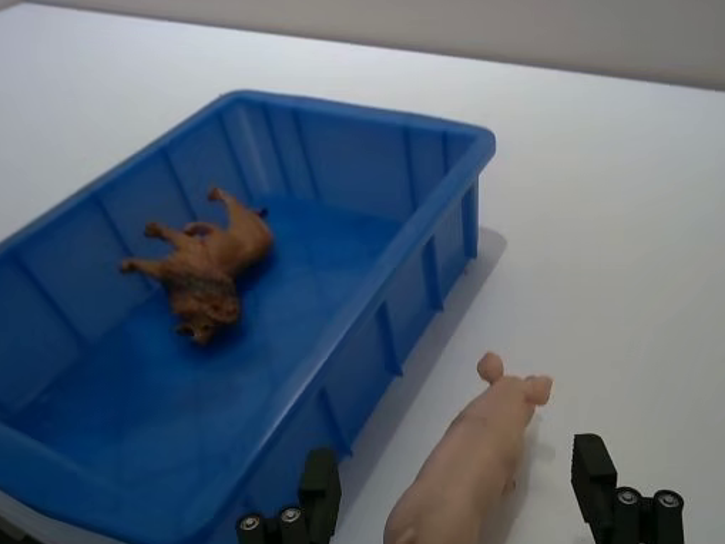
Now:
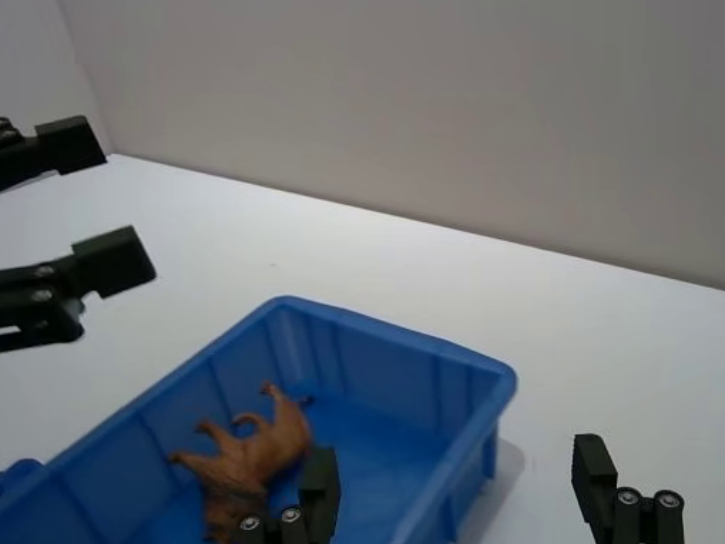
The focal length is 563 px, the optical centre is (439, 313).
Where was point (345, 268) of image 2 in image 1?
[302, 93]
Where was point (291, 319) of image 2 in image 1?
[250, 117]
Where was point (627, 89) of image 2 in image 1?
out of view
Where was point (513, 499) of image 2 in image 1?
[496, 273]
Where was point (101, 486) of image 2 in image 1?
[64, 275]
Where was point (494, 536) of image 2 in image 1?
[480, 304]
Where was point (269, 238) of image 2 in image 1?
[216, 72]
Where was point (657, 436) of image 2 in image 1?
[636, 213]
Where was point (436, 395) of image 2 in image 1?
[411, 178]
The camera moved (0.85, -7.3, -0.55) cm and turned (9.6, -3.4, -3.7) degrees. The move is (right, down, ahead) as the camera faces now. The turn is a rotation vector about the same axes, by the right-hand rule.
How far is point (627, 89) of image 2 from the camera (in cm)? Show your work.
In image 1: out of view, so can't triangulate
Estimated depth ≈ 43.5 cm
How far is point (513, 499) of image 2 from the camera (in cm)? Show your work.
In image 1: (496, 273)
Lens distortion: small
With the camera's turn undone = (496, 273) rotated by (-9.6, 3.4, 3.7) degrees = (530, 372)
Shift in y = 372 − 499 = -127 px
Pixels from centre = 372 − 313 = 59 px
Depth = (focal length × move down − pixels from centre × move ahead) / shift = (563 × (-7.3) − 59 × (-0.55)) / (-127) = (-4109.9 − (-32.45)) / (-127) = -4077.45 / (-127) = 32.1 cm
